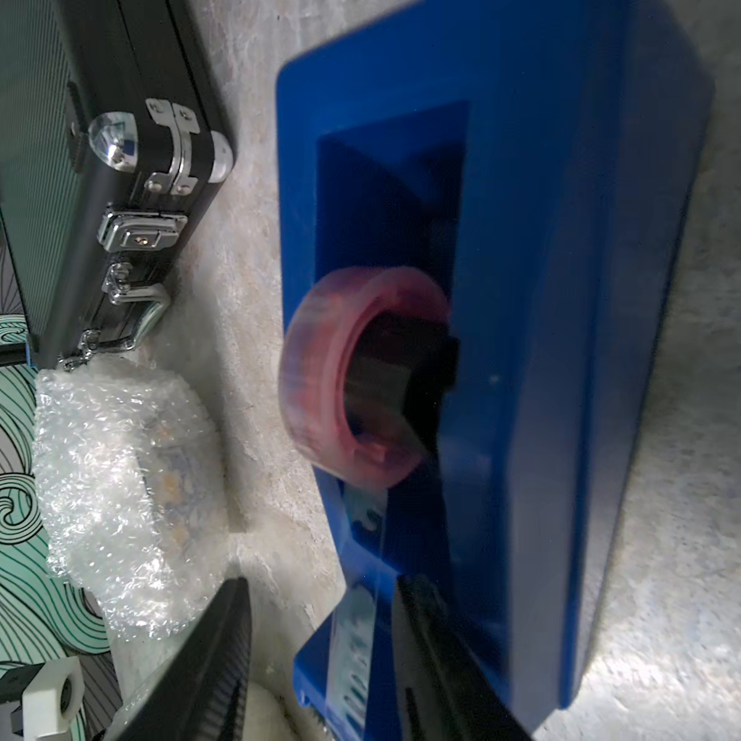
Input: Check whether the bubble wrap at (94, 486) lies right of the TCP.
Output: Nope.
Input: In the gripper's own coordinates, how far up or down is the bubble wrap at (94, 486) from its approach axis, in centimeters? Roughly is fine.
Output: Down: 6 centimeters.
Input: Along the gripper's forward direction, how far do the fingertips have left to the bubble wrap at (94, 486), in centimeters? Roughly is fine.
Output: 11 centimeters.
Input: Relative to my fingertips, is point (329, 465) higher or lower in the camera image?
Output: Higher.
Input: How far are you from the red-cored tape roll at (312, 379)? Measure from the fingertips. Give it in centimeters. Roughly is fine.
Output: 5 centimeters.
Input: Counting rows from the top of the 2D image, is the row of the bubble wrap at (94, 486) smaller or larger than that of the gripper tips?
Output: Smaller.
